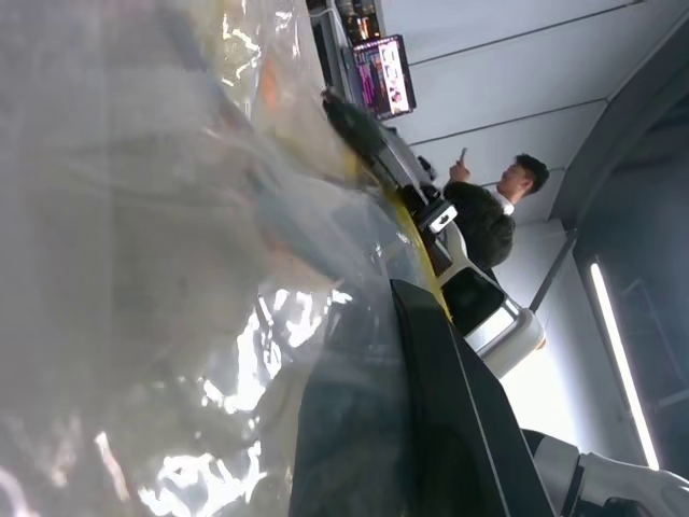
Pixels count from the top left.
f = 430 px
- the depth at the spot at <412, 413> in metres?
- Estimated at 0.070m.
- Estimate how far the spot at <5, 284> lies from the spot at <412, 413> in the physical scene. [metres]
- The distance is about 0.115m.
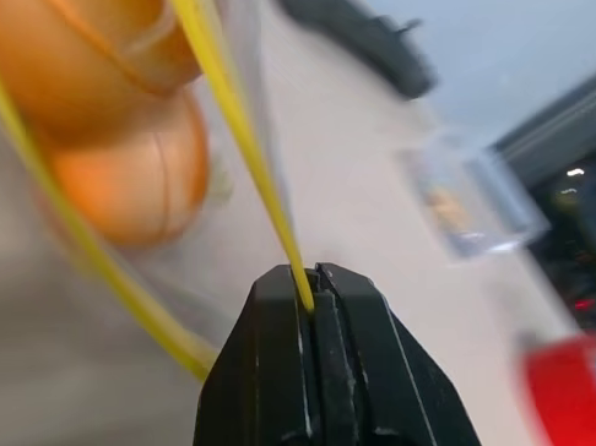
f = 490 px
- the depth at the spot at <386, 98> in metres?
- Estimated at 0.448m.
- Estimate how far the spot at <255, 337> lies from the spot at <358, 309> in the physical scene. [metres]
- The distance is about 0.016m.
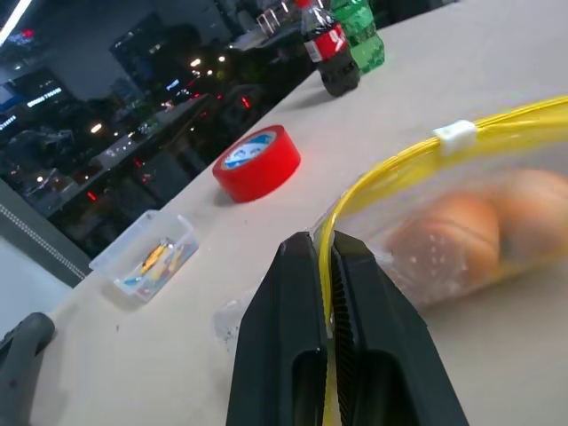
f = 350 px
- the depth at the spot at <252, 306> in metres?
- Estimated at 0.071m.
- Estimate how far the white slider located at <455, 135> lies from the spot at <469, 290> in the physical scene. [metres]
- The distance is about 0.101m.
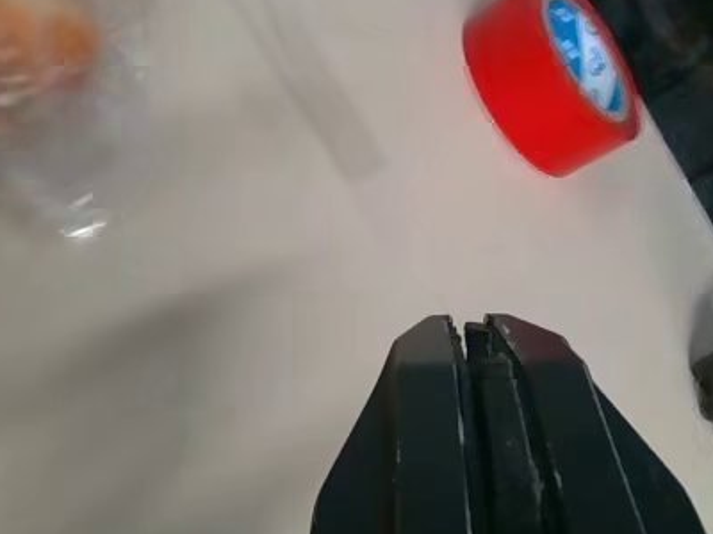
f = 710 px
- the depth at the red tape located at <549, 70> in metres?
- Estimated at 0.349m.
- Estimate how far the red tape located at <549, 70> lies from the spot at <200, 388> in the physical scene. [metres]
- The distance is about 0.262m.
